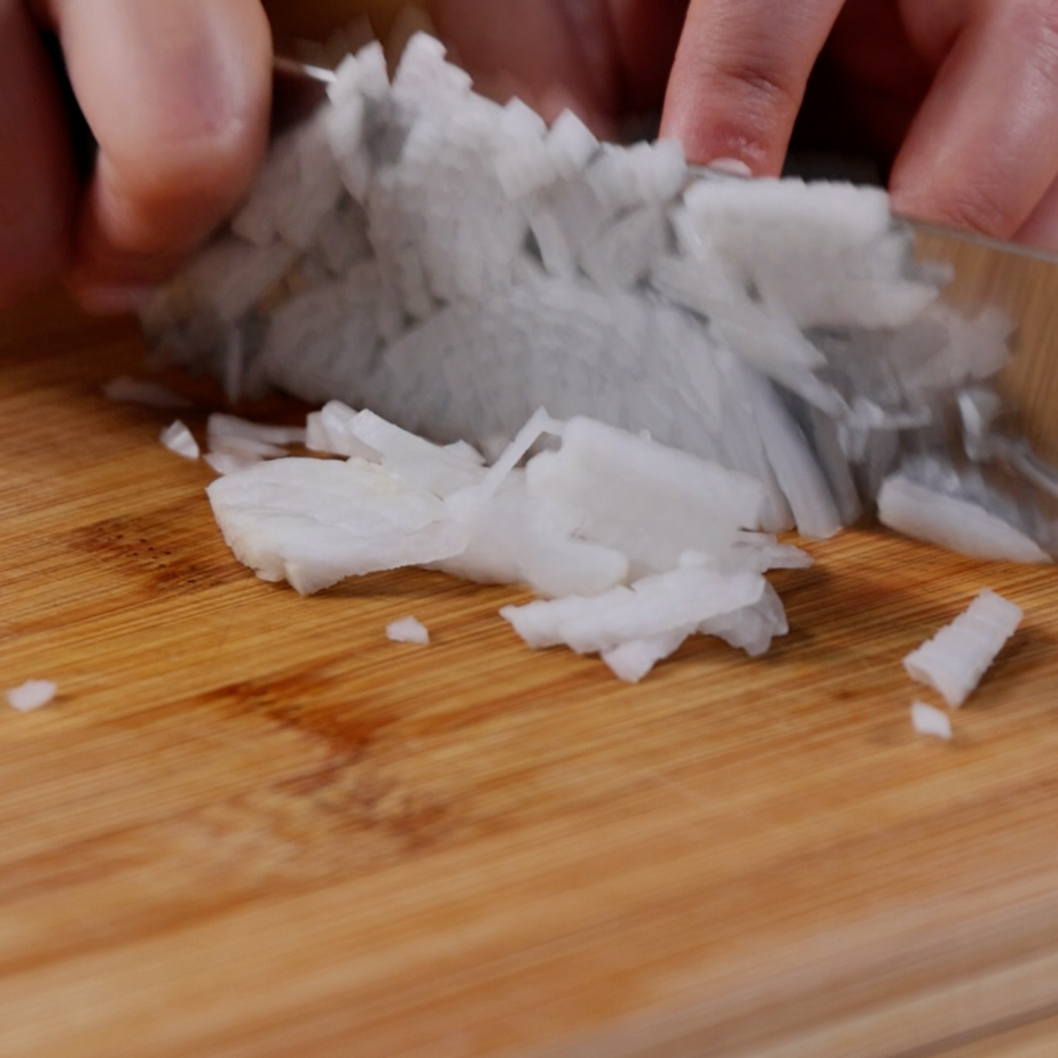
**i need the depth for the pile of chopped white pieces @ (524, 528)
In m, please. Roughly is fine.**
0.35m

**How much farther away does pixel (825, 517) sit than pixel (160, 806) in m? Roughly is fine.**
0.06m

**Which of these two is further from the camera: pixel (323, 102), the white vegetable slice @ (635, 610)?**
pixel (323, 102)

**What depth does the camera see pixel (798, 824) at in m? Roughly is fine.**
0.30m

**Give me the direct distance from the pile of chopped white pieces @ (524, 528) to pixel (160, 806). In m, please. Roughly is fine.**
0.08m

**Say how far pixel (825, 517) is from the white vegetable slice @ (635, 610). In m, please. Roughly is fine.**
0.05m

